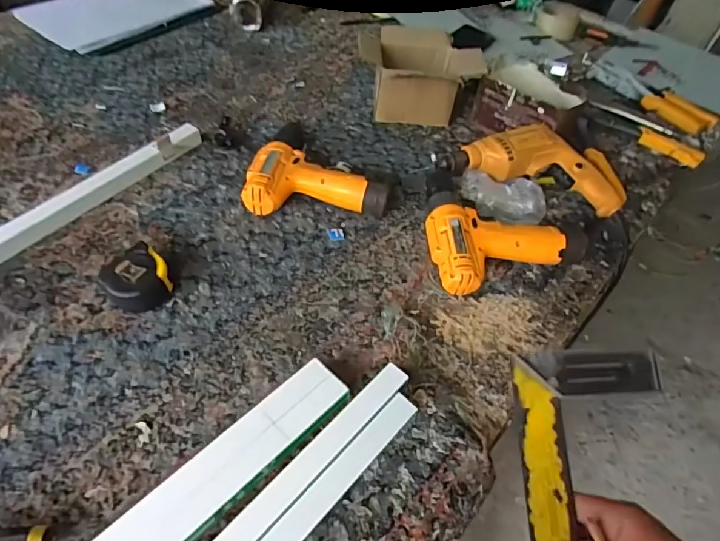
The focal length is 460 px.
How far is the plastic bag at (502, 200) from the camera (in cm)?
65.7
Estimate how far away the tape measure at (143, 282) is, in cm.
51.9
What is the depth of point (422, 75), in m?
0.736
